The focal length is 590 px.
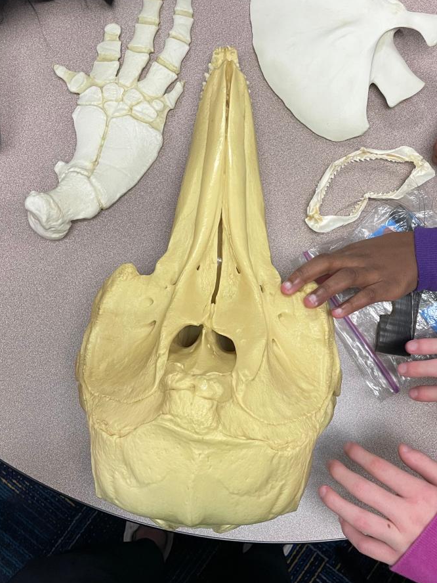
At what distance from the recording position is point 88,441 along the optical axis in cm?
83

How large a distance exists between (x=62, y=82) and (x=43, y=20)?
0.34 ft

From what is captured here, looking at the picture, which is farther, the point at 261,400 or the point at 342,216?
the point at 342,216

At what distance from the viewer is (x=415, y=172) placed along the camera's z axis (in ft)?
2.92

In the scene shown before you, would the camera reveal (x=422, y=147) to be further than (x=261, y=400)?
Yes

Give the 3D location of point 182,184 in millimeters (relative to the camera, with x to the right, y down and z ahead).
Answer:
(-51, -151, 838)

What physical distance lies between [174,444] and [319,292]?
279 millimetres

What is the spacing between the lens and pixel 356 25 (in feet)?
2.96

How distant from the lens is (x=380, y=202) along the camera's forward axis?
0.91 metres

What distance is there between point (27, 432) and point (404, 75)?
0.77 metres

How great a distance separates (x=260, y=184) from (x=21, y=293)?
38 centimetres

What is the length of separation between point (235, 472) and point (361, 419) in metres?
0.24

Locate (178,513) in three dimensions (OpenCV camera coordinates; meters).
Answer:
(-0.05, 0.26, 0.69)

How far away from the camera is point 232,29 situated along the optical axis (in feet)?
3.05

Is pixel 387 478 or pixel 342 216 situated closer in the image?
pixel 387 478

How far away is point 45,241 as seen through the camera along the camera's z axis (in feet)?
2.88

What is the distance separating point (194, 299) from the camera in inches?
30.2

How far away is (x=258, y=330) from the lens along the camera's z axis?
74cm

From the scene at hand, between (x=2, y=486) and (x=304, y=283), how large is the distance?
3.17 ft

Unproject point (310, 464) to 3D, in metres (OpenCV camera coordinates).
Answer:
(0.12, 0.22, 0.74)

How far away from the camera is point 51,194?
0.85 m
